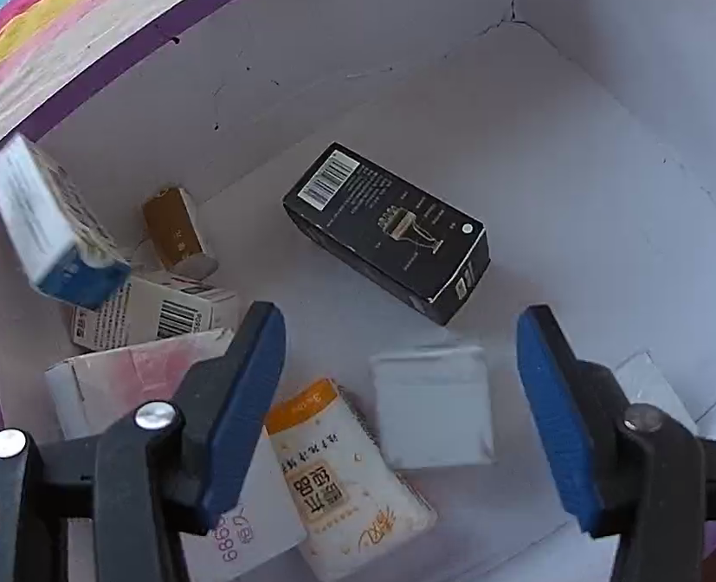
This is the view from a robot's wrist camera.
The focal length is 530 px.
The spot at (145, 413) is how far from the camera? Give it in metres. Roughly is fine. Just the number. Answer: 0.08
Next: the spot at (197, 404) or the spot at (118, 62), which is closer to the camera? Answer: spot at (197, 404)
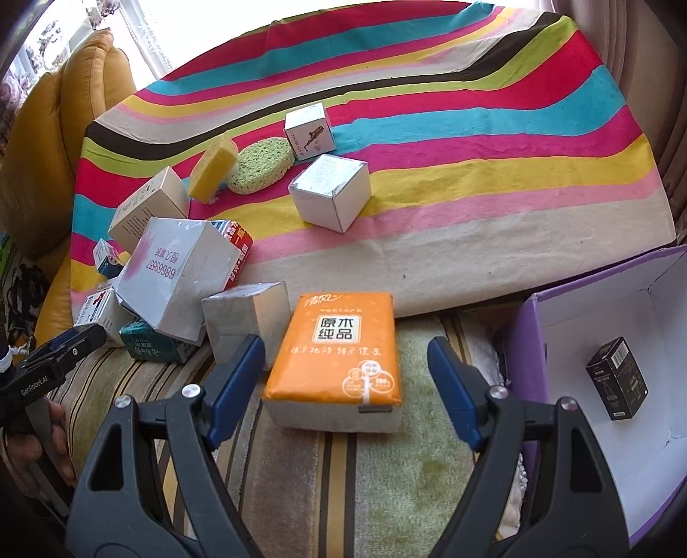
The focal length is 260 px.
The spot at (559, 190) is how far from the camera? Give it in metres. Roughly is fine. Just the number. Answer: 0.17
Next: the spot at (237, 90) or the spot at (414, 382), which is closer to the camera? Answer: spot at (414, 382)
